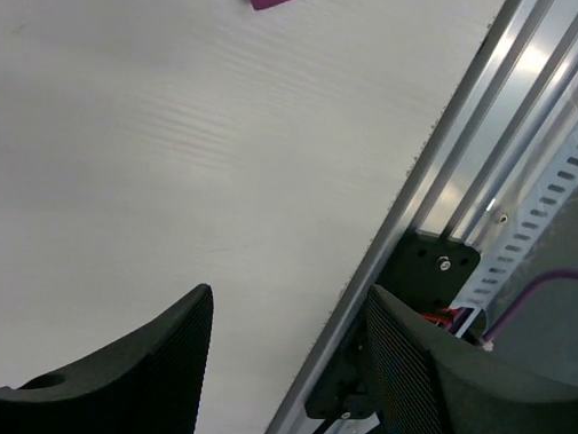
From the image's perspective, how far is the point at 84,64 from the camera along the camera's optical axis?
0.700ft

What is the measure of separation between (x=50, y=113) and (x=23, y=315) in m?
0.135

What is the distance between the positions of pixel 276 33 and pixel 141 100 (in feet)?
0.246

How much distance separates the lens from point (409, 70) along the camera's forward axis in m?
0.253

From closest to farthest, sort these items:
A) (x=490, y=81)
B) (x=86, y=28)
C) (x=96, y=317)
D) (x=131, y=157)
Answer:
(x=86, y=28), (x=131, y=157), (x=490, y=81), (x=96, y=317)

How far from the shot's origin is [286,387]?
0.380 metres

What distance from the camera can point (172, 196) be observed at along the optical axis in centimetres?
26.0

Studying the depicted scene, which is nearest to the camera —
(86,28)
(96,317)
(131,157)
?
(86,28)

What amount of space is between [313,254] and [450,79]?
13.9 centimetres

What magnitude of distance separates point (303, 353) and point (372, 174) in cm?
16.3

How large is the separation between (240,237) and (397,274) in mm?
123

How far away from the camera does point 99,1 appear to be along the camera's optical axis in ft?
0.662

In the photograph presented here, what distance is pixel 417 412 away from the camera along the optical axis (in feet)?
0.296

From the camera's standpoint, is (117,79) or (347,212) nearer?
(117,79)

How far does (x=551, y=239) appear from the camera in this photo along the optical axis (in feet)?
1.173

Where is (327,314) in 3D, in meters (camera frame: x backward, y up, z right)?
(-0.343, -0.075, 0.030)

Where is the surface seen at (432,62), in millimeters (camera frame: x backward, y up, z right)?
(-254, 87, 80)

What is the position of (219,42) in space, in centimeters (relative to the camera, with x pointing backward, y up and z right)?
(-22.2, 8.4, -3.4)

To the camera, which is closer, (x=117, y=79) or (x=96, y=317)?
(x=117, y=79)

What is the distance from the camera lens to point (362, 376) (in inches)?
13.65

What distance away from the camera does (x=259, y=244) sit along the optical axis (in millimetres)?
292

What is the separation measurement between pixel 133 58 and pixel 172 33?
2.2 centimetres
